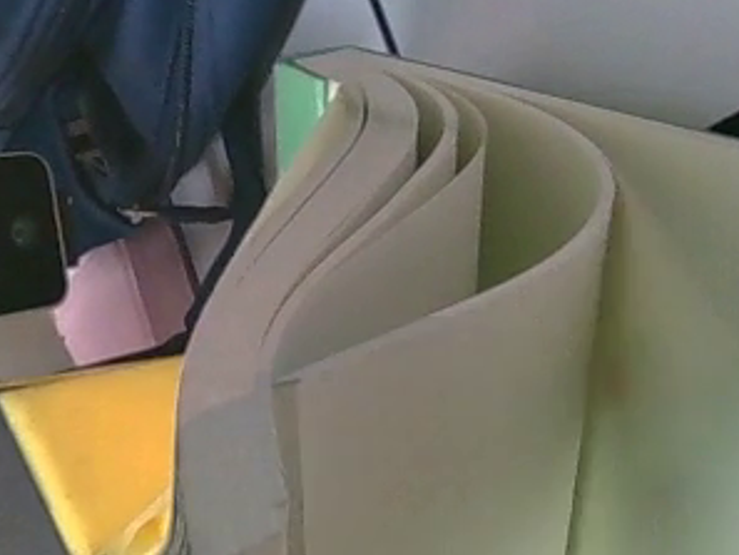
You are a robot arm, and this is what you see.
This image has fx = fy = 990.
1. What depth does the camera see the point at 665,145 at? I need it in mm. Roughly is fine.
151 millimetres.
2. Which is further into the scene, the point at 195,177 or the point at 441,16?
The point at 195,177.
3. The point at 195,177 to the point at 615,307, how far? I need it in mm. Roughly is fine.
210 millimetres.
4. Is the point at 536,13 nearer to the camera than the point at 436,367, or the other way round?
The point at 436,367.
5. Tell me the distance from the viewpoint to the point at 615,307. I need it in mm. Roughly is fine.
169 millimetres.
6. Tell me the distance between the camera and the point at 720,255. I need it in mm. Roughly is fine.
149 millimetres.
